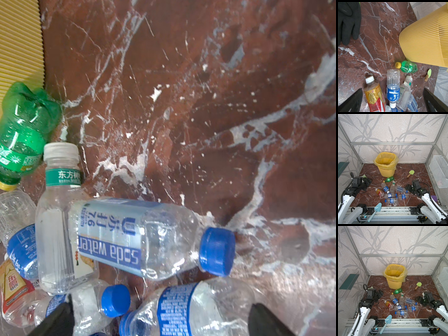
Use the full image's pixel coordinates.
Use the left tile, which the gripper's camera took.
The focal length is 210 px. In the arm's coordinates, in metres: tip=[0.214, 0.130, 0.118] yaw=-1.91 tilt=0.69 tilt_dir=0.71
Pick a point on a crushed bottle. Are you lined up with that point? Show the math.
Crushed bottle: at (190, 325)
Spot straight below the gripper: (212, 255)
Error right in the image ≈ -0.013 m
Error up in the image ≈ -0.056 m
Image right, in the arm's axes = (cos(yaw), sin(yaw)) = (cos(-1.91), sin(-1.91)) = (-0.333, -0.943)
Image up, in the arm's axes = (-sin(yaw), cos(yaw)) = (0.943, -0.333)
Move = error right · image right + error up · image up = -0.013 · (-0.333, -0.943) + (-0.056) · (0.943, -0.333) = (-0.048, 0.031) m
New position = tip + move = (0.214, 0.130) + (-0.048, 0.031) = (0.166, 0.161) m
Distance to move = √((-0.048)² + 0.031²) = 0.057 m
Lined up (within 0.02 m)? 0.057 ≥ 0.02, so no
